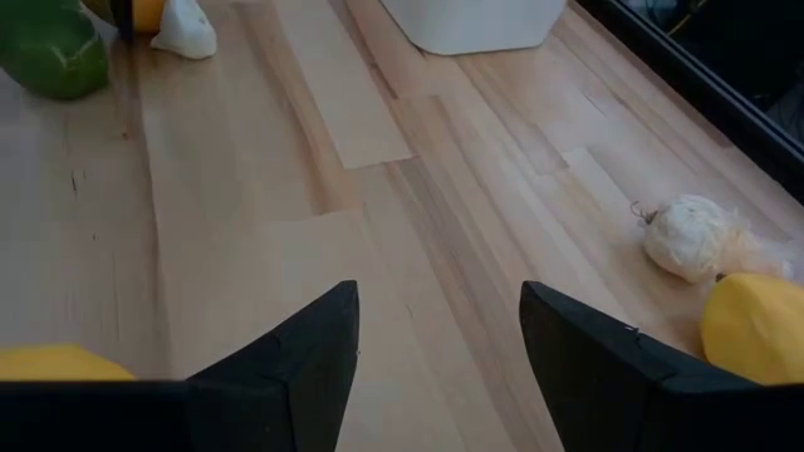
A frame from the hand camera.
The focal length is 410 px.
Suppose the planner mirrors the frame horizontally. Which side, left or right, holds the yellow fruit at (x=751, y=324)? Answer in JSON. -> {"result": "left"}
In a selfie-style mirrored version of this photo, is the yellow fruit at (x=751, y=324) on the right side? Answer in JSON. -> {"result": "no"}
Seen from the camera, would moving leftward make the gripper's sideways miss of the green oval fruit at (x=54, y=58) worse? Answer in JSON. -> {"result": "no"}
